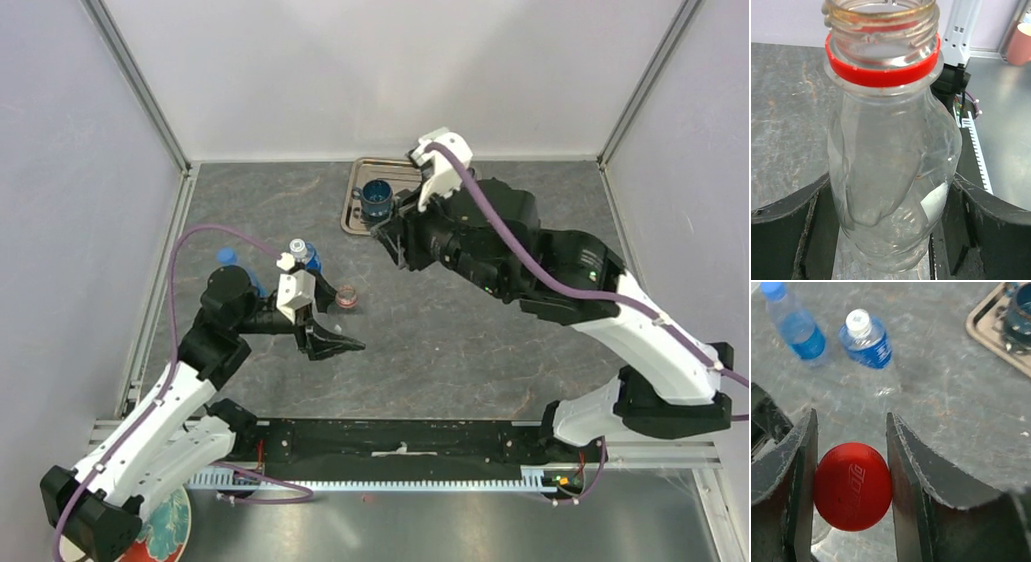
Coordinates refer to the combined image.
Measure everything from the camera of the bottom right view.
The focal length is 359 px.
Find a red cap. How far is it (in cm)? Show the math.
Location: (853, 486)
Edge pixels: (853, 442), (853, 531)
Size in the image = 531 − 442 = 89 px
Physical size ≈ 3.0 cm
Depth = focal length × physical size ÷ size in the image = 359 × 3.0 ÷ 89 = 12.1 cm
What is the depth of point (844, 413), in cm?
63.0
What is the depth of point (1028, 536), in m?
0.03
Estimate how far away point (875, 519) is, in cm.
12.2
